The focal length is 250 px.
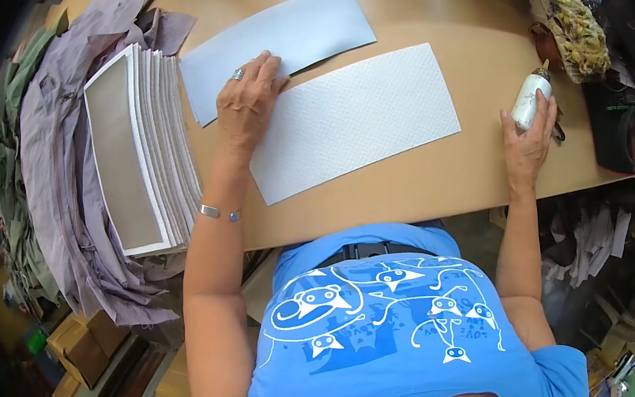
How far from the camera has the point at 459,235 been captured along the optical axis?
3.671 ft

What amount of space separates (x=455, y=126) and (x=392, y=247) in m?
0.184

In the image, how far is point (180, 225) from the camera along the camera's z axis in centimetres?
30.4

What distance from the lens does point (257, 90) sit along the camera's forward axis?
0.247 metres

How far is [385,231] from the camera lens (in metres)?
0.304

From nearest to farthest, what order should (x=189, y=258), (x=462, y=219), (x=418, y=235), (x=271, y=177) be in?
(x=189, y=258) < (x=418, y=235) < (x=271, y=177) < (x=462, y=219)

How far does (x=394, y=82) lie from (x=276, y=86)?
14.6 cm

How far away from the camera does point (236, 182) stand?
0.906ft

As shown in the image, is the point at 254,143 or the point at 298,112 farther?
the point at 298,112

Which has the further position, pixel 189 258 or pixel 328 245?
pixel 328 245

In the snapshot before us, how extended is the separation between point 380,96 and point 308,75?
0.094m

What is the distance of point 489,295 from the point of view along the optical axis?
184 millimetres

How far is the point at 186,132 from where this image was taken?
1.053ft

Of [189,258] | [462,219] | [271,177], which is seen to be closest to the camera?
[189,258]

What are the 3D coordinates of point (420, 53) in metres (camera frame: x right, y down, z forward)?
(0.125, -0.194, 0.269)

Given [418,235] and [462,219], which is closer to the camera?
[418,235]

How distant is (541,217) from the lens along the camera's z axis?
2.083 feet

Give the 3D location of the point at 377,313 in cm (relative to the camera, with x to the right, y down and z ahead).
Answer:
(4.6, 9.1, 18.2)

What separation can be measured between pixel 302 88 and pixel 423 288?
0.267 m

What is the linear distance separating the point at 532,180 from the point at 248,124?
35.3cm

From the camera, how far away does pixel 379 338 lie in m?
0.167

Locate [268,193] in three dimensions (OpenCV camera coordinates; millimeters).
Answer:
(-67, -8, 343)

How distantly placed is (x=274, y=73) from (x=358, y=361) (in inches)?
11.43
